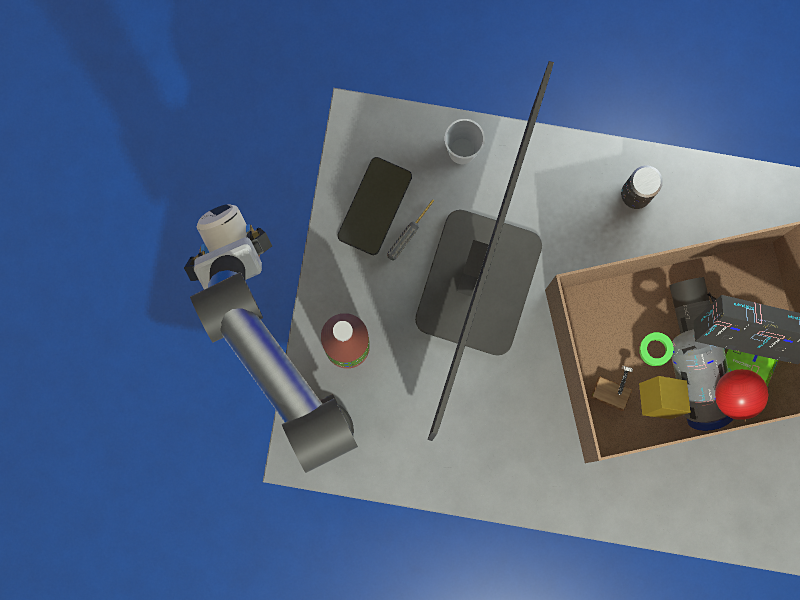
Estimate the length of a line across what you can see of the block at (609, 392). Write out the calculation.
True span ~ 6.0 cm
Edges: (594, 386), (627, 400)
Span in the image = sqrt((627 - 594)**2 + (400 - 386)**2) = 36 px
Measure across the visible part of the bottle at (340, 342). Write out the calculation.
True span ~ 7.1 cm
Edges: (324, 348), (367, 333)
Span in the image = sqrt((367 - 324)**2 + (348 - 333)**2) = 46 px
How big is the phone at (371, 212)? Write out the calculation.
True span ~ 15.6 cm
Edges: (356, 247), (393, 164)
Span in the image = sqrt((393 - 356)**2 + (247 - 164)**2) = 91 px
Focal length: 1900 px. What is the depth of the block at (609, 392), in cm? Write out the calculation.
Distance from the camera = focal length * true span / span in the image = 1900 * 6.0 / 36 = 316.7 cm
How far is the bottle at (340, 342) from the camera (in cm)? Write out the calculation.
Distance from the camera = focal length * true span / span in the image = 1900 * 7.1 / 46 = 293.3 cm
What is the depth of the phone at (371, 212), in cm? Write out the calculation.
Distance from the camera = focal length * true span / span in the image = 1900 * 15.6 / 91 = 325.7 cm
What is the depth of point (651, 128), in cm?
394.5
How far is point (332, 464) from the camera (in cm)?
319.2
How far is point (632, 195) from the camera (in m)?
3.142
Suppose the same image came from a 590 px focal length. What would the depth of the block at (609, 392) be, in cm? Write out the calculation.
Distance from the camera = focal length * true span / span in the image = 590 * 6.0 / 36 = 98.3 cm
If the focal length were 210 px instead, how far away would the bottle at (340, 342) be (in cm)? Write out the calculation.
Distance from the camera = focal length * true span / span in the image = 210 * 7.1 / 46 = 32.4 cm
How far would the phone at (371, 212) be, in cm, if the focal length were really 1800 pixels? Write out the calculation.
Distance from the camera = focal length * true span / span in the image = 1800 * 15.6 / 91 = 308.6 cm
